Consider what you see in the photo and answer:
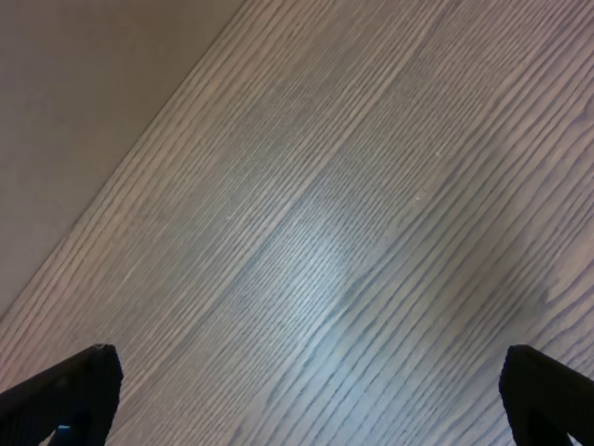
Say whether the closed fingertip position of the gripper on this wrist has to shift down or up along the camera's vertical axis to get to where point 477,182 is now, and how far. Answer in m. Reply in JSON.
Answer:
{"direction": "up", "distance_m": 0.068}

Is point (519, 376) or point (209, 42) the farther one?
point (209, 42)

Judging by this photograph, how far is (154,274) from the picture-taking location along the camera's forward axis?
0.381m

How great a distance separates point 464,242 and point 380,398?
5.69 inches

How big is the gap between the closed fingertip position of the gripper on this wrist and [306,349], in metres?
0.258

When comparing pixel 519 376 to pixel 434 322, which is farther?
pixel 434 322

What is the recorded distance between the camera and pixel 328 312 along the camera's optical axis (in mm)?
342

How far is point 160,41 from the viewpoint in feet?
1.148

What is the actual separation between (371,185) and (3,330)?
0.397 metres

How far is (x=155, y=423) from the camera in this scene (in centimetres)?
36.6

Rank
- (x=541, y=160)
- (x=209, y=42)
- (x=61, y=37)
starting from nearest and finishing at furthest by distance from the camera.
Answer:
(x=61, y=37) < (x=541, y=160) < (x=209, y=42)

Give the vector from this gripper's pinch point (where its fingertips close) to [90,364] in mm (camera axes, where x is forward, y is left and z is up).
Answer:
(-10, 45, 5)

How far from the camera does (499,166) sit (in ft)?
1.066

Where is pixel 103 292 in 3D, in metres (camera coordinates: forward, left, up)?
(0.391, 0.187, -0.068)

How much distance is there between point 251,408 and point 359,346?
4.28 inches

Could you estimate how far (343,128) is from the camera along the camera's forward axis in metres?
0.357

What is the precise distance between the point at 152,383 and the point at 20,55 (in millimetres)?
283

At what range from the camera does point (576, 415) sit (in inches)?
2.69

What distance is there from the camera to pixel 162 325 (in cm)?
37.4

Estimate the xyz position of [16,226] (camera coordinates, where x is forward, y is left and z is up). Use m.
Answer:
(0.357, 0.248, -0.003)

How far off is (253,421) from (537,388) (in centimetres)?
31.2

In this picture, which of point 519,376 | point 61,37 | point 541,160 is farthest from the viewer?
point 541,160

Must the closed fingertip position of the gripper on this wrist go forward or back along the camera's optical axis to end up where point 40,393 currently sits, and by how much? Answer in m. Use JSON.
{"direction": "back", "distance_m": 0.025}

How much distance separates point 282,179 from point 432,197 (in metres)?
0.131

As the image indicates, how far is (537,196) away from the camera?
1.037 ft

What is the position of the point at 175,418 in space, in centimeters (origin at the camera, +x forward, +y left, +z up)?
(36.2, 10.9, -17.5)

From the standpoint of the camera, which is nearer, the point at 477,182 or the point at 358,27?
the point at 477,182
